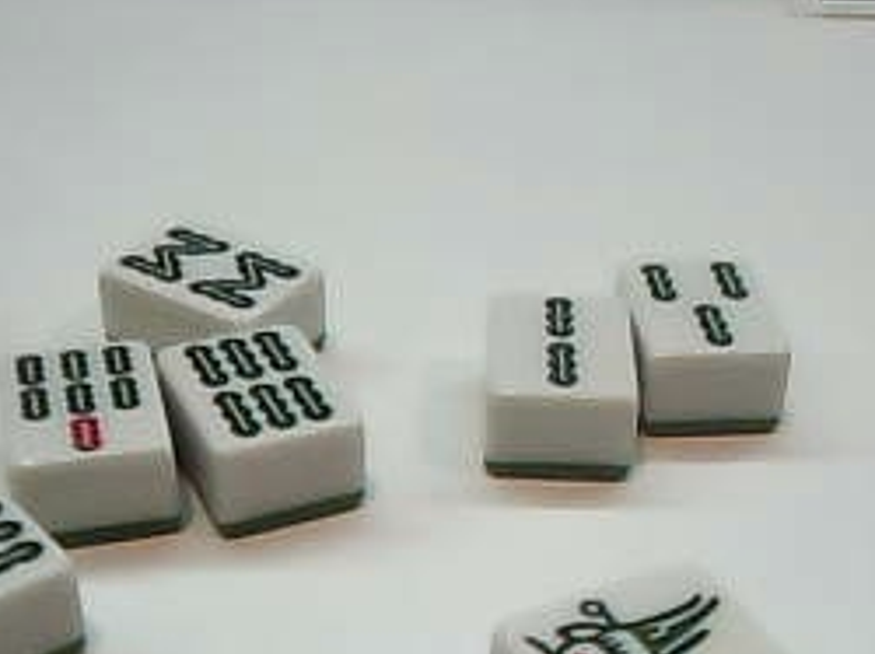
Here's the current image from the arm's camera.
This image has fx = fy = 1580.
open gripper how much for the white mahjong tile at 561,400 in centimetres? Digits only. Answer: 3.2
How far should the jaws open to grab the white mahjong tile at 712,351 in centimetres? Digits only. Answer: 3.4
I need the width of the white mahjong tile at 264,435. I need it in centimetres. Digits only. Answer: 3.6
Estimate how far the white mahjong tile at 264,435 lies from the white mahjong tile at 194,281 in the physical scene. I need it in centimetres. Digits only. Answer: 6.6
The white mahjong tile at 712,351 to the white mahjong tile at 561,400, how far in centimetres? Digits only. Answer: 3.9
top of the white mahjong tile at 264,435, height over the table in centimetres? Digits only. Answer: 2.3
